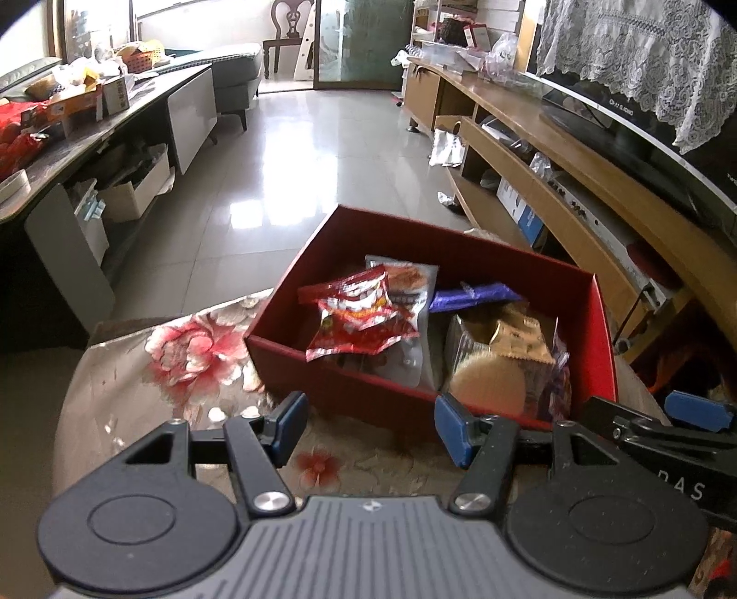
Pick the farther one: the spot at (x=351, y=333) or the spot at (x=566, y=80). spot at (x=566, y=80)
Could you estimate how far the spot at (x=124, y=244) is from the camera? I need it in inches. 23.7
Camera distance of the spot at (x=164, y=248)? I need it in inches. 31.1
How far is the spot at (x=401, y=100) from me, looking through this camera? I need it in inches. 76.0
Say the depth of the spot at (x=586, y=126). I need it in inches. 24.0
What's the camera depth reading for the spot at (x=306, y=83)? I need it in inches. 86.3
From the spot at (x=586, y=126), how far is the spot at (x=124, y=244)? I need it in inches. 43.6
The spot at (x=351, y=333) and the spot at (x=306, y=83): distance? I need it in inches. 108.5
